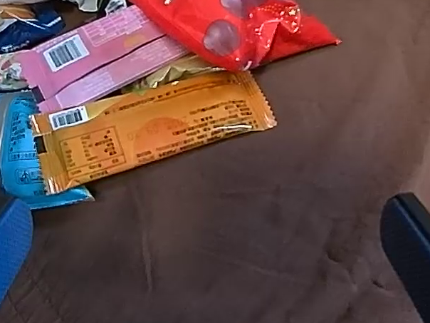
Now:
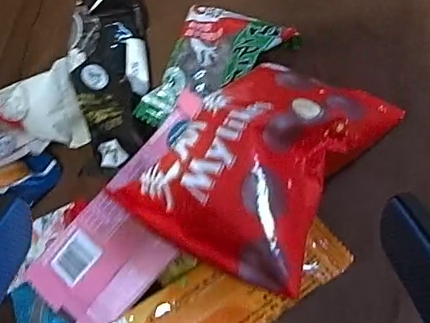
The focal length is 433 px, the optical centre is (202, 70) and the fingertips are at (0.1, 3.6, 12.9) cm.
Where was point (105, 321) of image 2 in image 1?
[67, 105]
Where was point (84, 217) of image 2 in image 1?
[85, 28]
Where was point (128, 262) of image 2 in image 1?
[105, 66]
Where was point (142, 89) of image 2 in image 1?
out of view
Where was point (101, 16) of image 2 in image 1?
out of view
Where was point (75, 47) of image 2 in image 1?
out of view
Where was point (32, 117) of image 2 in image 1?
out of view
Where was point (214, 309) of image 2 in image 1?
[160, 115]
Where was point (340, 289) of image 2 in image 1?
[260, 141]
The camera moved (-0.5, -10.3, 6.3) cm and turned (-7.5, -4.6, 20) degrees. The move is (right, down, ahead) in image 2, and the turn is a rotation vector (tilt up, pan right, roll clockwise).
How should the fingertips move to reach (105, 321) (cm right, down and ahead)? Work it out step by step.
Match in image 1: (67, 105)
Lens distortion: too large to triangulate
Depth by eye ≈ 16.8 cm
Right of the camera ≈ -4.4 cm
Down from the camera ≈ 11.2 cm
From the fingertips = (right, down, depth) - fingertips = (-4.4, 11.2, 16.8) - (0.1, 3.6, 12.9) = (-4.5, 7.6, 3.9) cm
Is that point where the fingertips would close? no
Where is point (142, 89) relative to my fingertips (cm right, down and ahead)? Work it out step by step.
Match in image 1: out of view, so can't triangulate
Depth by eye ≈ 24.2 cm
Right of the camera = (x - centre x) · depth / focal length = (142 - 202) · 24.2 / 433 = -3.4 cm
Down from the camera = (y - centre y) · depth / focal length = (89 - 70) · 24.2 / 433 = 1.1 cm
From the fingertips = (right, down, depth) - fingertips = (-3.4, 1.1, 24.2) - (0.1, 3.6, 12.9) = (-3.5, -2.5, 11.3) cm
Is that point where the fingertips would close? no
